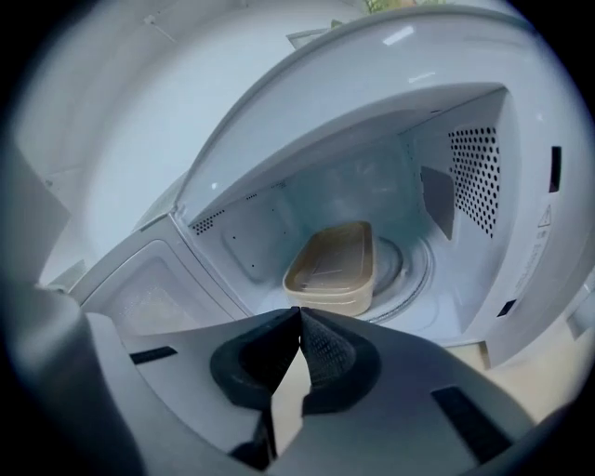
Question: What is the direct line distance between the turntable located at [409, 272] and the point at [225, 234]? Answer in a sentence. Not visible? Then just say "absent".
Answer: A straight line from the turntable located at [409, 272] to the point at [225, 234] would be 28.1 cm long.

